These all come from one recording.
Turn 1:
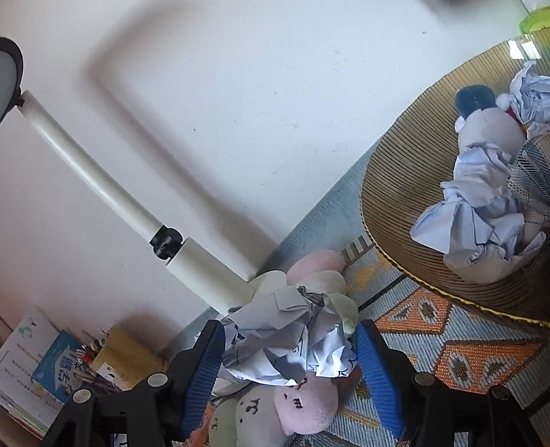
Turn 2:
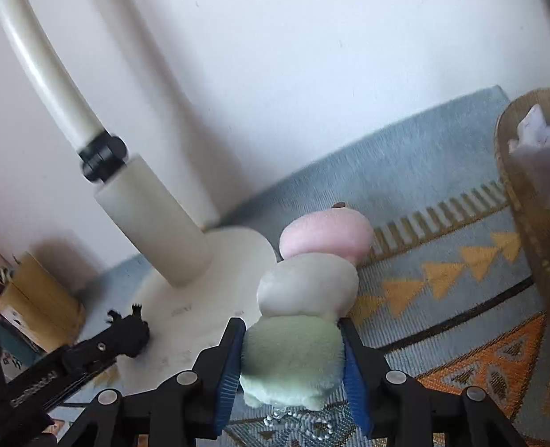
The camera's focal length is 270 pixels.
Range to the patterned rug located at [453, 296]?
About 0.12 m.
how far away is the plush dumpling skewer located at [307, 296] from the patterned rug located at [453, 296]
About 0.09 m.
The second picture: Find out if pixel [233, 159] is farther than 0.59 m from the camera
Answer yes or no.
No.
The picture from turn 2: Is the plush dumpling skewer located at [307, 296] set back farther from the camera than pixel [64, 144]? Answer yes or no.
No.
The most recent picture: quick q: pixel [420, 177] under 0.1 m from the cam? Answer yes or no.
No.
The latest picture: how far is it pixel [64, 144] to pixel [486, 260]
About 0.38 m.
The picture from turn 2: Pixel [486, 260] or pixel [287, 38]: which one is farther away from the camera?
Pixel [287, 38].
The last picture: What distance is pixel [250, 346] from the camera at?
About 0.10 m.
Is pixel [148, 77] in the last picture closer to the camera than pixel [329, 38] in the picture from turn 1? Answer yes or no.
Yes.
